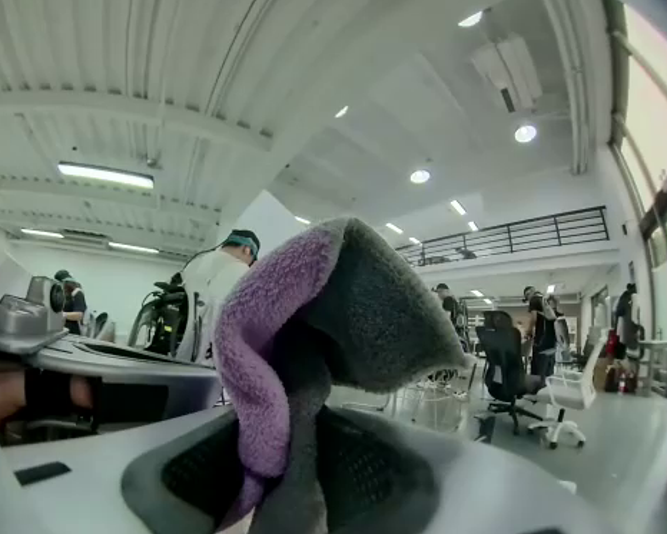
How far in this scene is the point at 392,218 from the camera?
6.976 meters

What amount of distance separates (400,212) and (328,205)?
2.208m

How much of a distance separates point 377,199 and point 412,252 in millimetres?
1875

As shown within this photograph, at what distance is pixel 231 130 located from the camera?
168.0 centimetres

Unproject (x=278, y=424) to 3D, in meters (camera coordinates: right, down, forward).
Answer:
(-0.018, 0.059, 0.066)

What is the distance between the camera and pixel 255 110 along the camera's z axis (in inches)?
64.16

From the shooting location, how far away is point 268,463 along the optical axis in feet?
0.195

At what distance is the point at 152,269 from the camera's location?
3.902 metres

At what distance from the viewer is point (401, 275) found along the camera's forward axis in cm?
8.3

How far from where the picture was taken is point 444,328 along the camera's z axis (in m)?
0.079

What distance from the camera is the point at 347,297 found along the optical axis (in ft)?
0.289

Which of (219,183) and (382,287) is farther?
(219,183)

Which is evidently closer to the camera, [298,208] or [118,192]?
[118,192]

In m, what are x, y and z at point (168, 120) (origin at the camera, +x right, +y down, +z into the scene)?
(-1.262, -1.280, 1.313)

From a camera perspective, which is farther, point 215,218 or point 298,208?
point 298,208

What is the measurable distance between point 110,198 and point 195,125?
216.6 centimetres

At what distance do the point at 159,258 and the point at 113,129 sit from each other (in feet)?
11.625

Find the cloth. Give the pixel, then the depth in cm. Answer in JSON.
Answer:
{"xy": [321, 317], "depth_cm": 9.3}
